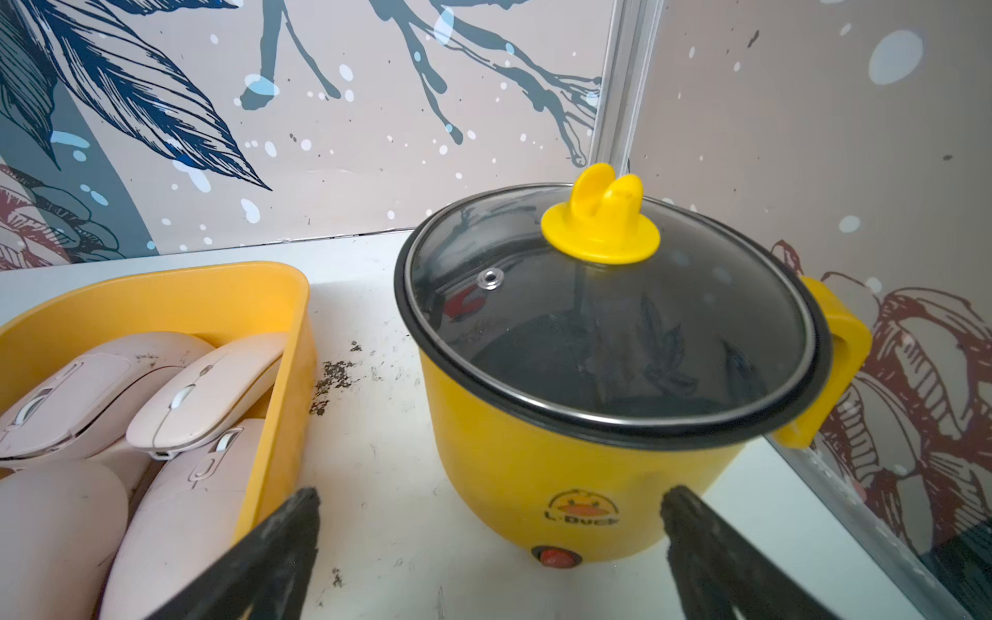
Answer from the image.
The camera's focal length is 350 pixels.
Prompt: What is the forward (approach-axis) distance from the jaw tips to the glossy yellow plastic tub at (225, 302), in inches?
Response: The glossy yellow plastic tub at (225, 302): 6.4 in.

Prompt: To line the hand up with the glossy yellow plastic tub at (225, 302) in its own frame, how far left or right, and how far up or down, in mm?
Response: The gripper should go 196 mm left and 23 mm down.

